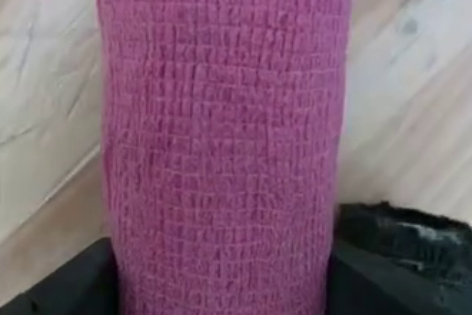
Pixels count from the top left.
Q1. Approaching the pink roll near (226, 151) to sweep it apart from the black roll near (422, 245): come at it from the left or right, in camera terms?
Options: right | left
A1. right

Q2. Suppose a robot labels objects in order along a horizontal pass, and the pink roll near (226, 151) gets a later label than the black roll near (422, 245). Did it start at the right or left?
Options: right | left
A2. right

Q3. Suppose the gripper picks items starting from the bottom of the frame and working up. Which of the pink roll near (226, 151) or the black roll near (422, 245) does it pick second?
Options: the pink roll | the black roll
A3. the pink roll

